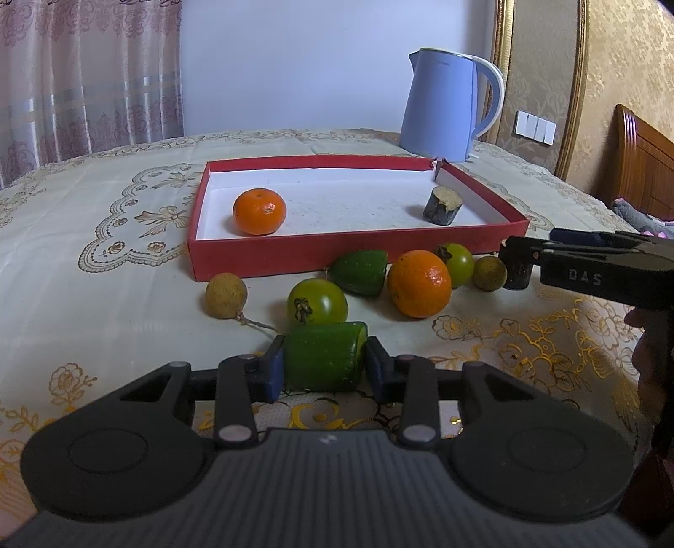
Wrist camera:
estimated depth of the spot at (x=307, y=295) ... 166 millimetres
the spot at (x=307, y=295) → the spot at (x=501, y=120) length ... 1111 millimetres
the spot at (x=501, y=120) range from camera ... 908 millimetres
